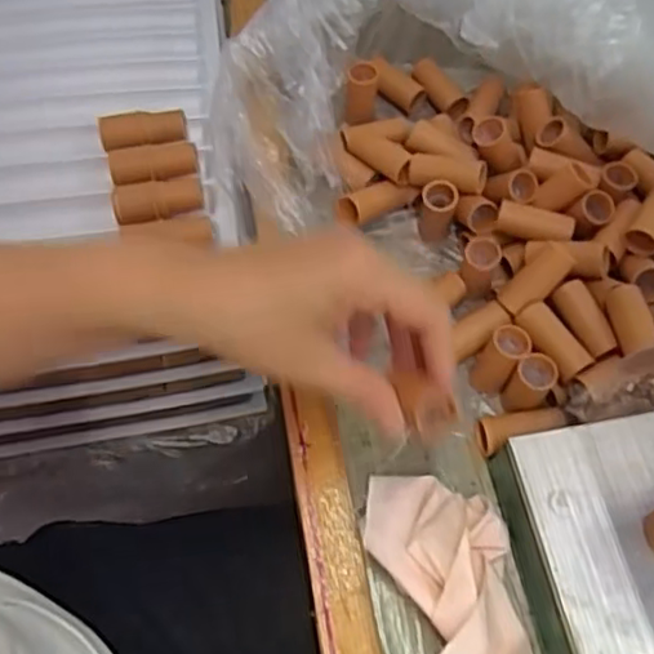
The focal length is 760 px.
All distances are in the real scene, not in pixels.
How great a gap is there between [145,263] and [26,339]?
7.3 cm

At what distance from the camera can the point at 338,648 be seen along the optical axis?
0.364 m

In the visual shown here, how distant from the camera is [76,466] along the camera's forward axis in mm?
663

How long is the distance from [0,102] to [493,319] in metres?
0.374

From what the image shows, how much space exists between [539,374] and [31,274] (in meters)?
0.268

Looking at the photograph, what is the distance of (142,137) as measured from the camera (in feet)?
1.647

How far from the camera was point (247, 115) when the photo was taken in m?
0.467

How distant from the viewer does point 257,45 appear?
466mm

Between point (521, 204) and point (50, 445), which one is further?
point (50, 445)

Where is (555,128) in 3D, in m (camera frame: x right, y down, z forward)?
(0.147, -0.128, 0.485)

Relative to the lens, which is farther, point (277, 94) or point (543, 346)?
point (277, 94)

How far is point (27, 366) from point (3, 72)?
0.289 m

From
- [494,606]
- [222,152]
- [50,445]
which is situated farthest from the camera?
[50,445]

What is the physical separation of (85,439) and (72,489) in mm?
48

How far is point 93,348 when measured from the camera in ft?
1.166

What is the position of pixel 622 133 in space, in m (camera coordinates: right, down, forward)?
(0.185, -0.122, 0.474)

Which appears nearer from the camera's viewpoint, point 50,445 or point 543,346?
point 543,346

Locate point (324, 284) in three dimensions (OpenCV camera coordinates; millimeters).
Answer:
(-1, -19, 326)

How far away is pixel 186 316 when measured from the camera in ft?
1.076

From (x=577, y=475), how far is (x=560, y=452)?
13 mm

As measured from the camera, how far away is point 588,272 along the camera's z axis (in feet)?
1.454

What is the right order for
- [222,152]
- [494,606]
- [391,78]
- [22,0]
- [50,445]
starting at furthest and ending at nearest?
[50,445] > [22,0] > [391,78] > [222,152] > [494,606]

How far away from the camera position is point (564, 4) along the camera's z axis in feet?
1.452
